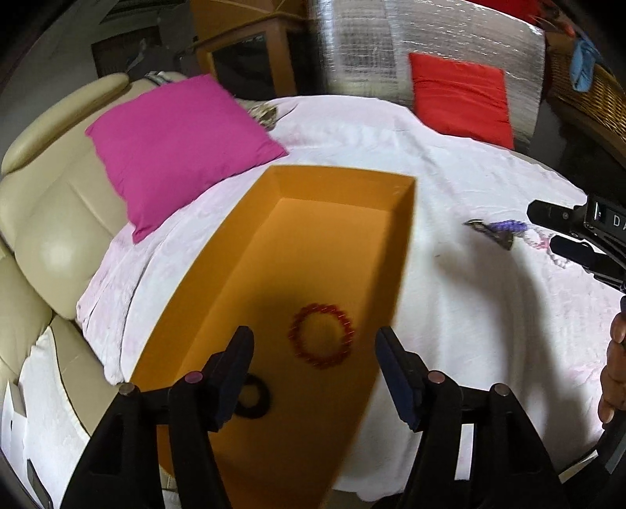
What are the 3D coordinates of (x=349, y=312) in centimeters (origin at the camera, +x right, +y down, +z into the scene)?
(3.6, 4.2, 22.8)

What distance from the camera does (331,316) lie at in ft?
0.749

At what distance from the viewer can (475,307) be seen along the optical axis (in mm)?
208

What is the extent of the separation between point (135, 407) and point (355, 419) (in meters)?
0.169

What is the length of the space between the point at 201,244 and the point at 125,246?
0.702 ft

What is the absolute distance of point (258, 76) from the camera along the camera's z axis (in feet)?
2.361

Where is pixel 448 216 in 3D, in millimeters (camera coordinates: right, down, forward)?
(193, -74, 296)

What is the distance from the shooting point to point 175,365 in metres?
0.210

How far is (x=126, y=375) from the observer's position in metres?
0.244

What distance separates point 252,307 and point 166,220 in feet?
0.987

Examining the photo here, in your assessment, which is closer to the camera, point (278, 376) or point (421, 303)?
point (278, 376)

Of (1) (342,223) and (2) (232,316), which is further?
(1) (342,223)

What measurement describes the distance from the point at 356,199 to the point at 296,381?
0.232 m

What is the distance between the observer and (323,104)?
0.574 metres

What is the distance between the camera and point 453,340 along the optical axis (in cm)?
19.3

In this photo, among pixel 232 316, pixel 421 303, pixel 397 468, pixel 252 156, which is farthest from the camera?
pixel 252 156

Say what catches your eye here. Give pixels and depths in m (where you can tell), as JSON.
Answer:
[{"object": "black ring", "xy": [254, 397]}, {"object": "red bead bracelet", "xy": [322, 336]}, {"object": "orange box", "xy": [219, 282], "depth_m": 0.264}, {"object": "magenta cushion", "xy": [176, 145], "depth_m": 0.383}]

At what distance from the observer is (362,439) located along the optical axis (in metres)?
0.163
